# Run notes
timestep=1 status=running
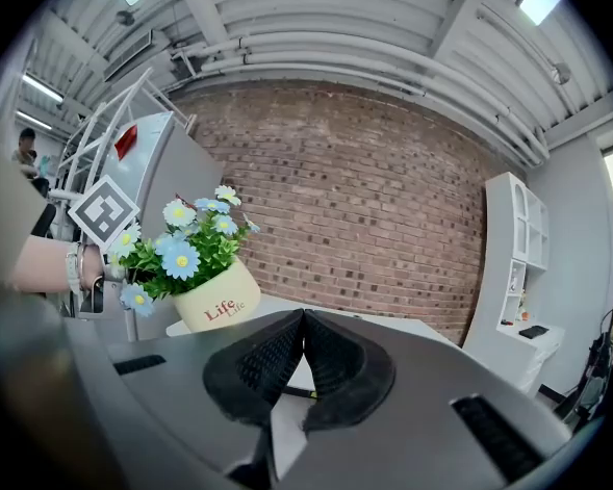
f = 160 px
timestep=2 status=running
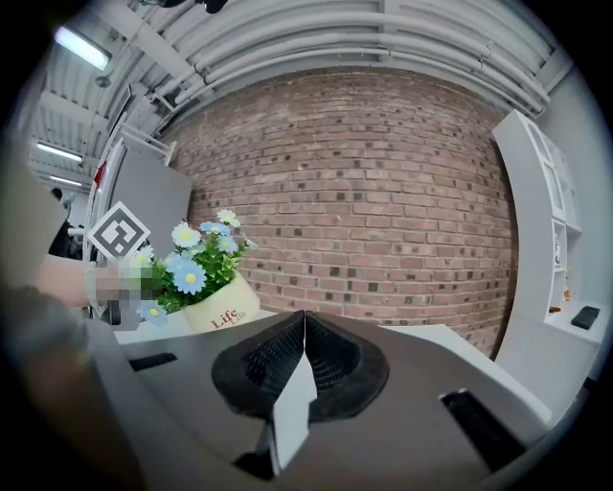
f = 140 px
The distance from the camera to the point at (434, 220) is 54.7 cm.
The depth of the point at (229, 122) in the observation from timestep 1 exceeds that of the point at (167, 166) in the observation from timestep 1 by 51.7 cm.
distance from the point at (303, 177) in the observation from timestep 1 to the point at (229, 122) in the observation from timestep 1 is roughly 84.6 cm
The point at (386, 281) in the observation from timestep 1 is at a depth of 94.6 cm.
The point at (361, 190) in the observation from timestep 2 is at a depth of 63.4 cm.
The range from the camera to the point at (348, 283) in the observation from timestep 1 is 96.0 cm.
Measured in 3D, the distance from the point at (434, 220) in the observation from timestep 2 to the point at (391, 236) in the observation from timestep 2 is 23.9 cm.
